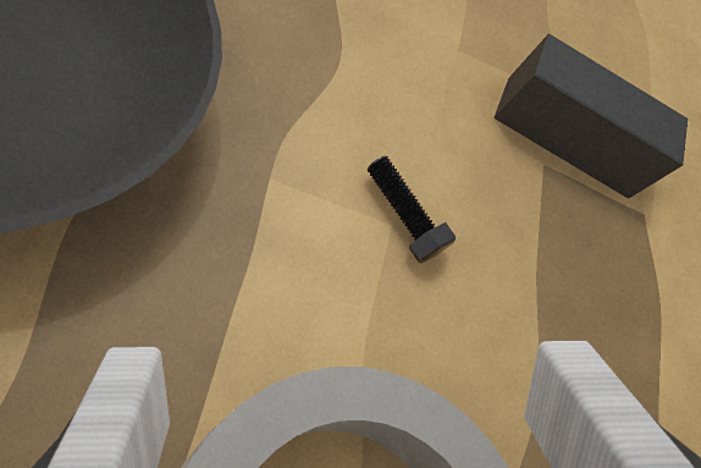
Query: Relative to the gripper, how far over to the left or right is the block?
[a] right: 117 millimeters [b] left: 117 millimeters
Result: [a] right: 117 millimeters
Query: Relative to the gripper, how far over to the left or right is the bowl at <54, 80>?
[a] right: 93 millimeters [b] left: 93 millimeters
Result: [b] left: 93 millimeters
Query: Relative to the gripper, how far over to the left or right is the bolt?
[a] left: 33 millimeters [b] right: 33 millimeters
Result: [b] right: 33 millimeters
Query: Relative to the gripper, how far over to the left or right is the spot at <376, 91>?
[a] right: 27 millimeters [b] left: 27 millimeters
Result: [a] right: 27 millimeters
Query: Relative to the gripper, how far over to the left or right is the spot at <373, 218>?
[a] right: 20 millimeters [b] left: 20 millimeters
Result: [a] right: 20 millimeters
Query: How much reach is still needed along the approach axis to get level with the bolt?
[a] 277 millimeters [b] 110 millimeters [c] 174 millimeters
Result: [b] 110 millimeters
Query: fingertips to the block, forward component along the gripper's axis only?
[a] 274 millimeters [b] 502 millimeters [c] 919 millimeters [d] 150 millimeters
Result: [d] 150 millimeters
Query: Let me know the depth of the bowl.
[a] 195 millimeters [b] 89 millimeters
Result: [a] 195 millimeters
